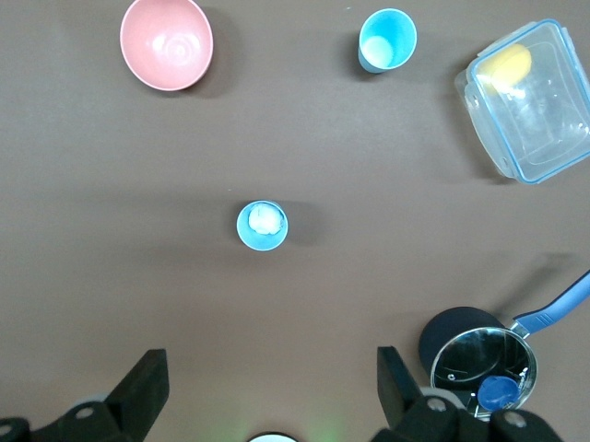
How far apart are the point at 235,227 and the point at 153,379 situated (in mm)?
505

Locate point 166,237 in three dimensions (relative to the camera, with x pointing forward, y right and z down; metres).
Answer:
(0.642, -0.236, 0.027)

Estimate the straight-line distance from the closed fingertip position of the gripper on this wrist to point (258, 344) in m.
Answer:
0.551

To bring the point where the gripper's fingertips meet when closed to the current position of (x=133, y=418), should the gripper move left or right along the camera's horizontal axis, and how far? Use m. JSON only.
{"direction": "left", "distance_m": 0.044}

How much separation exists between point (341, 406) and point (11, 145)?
77.6cm

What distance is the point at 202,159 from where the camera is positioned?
24.04 inches

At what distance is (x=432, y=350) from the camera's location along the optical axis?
606 millimetres

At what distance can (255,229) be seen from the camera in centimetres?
61.3

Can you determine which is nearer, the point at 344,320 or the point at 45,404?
the point at 344,320

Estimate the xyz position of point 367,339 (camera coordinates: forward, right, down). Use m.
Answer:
(0.673, 0.132, 0.221)

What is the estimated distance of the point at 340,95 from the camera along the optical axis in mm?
581

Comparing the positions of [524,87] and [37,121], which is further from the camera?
[37,121]

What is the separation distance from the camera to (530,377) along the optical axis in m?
0.593

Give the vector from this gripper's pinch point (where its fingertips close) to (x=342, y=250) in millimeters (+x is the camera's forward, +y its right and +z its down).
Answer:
(473, 91, -11)

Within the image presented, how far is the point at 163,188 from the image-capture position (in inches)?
24.54

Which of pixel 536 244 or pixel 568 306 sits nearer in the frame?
pixel 568 306

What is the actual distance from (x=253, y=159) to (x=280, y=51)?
179 mm

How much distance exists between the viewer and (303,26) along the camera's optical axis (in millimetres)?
561

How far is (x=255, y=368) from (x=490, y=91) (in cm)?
62.4

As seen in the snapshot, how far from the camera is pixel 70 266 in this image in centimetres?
66.0

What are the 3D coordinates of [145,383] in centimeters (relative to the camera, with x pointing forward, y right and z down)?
(12.7, -5.5, 5.8)

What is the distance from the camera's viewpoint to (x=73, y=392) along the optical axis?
718 millimetres

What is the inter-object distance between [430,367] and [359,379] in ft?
0.479

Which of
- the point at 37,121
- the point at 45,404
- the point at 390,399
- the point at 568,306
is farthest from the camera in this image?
the point at 45,404

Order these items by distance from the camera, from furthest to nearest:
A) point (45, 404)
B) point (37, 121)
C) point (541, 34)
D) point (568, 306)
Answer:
point (45, 404) > point (37, 121) > point (568, 306) > point (541, 34)

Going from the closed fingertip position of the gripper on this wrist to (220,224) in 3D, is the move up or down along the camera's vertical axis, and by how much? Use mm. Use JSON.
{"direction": "up", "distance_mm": 57}

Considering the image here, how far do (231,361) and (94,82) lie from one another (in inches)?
21.88
